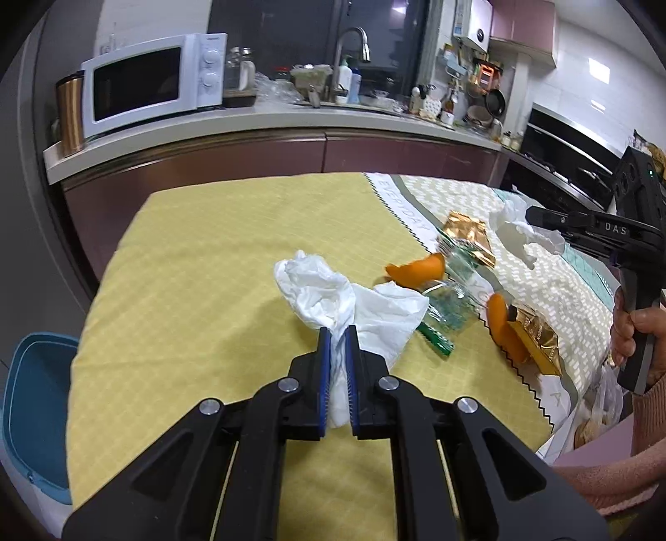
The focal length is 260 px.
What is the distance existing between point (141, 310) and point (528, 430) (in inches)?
12.80

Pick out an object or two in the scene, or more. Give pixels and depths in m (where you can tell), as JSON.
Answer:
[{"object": "blue bin", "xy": [36, 412]}, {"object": "crumpled white tissue", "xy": [316, 287], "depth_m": 0.135}, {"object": "flat white napkin", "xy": [391, 316], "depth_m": 0.133}]

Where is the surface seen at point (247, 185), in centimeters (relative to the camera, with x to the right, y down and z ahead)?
(-13.2, -12.4, 35.6)

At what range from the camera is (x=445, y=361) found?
17.6cm

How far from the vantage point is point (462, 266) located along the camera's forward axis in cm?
26.7

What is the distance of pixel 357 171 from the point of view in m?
0.791

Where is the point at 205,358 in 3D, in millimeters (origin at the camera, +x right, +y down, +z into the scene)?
(-87, 60, 150)

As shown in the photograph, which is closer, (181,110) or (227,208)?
(227,208)

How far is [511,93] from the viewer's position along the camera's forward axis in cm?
138.8

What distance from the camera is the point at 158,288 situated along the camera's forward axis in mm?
187

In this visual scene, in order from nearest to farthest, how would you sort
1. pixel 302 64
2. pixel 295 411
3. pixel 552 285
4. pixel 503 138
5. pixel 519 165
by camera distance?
pixel 295 411, pixel 552 285, pixel 302 64, pixel 519 165, pixel 503 138

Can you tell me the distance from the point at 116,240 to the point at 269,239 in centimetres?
52.3

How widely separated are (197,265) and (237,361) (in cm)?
11.0

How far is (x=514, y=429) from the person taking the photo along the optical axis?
12.8 centimetres

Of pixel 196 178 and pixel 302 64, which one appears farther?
pixel 302 64

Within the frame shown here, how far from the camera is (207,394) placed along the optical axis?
5.14 inches

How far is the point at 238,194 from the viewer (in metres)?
0.335

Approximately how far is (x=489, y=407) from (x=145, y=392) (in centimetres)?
24.0
